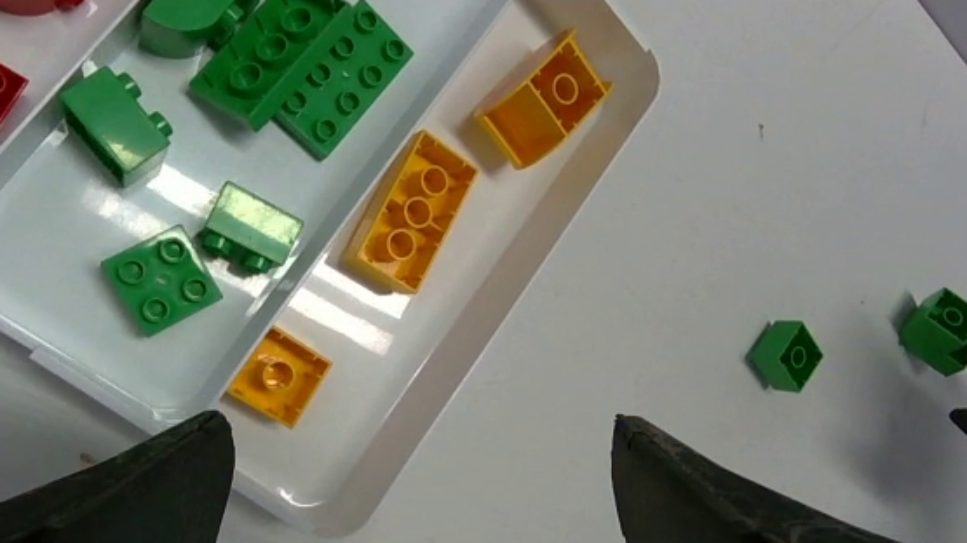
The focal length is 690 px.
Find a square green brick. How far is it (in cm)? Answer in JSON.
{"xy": [161, 277], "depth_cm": 25.0}
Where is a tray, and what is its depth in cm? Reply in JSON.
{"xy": [13, 251], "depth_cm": 24.6}
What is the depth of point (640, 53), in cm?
32.2
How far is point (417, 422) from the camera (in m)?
0.302
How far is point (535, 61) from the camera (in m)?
0.306
